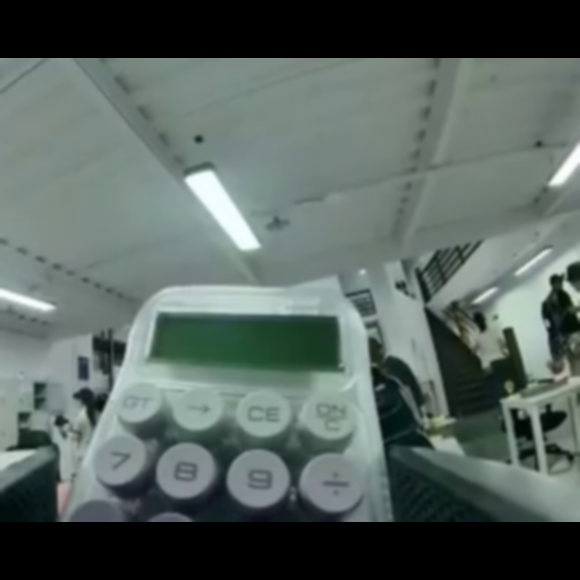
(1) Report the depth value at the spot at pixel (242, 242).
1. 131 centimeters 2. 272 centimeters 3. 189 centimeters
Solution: 2
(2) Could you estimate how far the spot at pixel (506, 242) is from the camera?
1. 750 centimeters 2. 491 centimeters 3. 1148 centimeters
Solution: 2
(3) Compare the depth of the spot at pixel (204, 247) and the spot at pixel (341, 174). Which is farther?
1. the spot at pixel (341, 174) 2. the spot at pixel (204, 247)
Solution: 2
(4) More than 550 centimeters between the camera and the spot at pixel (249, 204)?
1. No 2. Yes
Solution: 1
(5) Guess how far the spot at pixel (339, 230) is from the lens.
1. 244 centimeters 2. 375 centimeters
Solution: 2
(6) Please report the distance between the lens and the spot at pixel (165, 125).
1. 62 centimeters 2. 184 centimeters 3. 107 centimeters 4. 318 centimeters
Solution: 2
